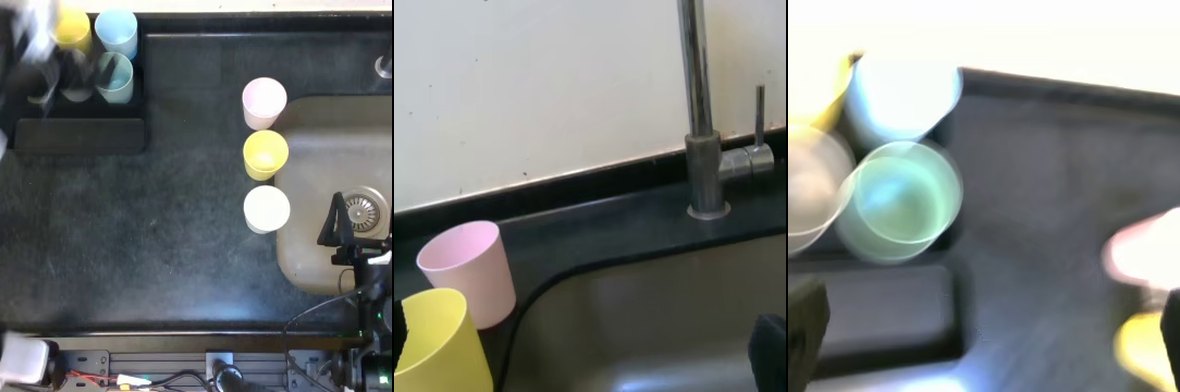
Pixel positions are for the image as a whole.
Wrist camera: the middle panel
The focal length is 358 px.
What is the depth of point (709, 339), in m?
0.378
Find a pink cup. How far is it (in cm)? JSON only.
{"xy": [466, 267], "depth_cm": 31.3}
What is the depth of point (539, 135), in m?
0.500
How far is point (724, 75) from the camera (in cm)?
47.3
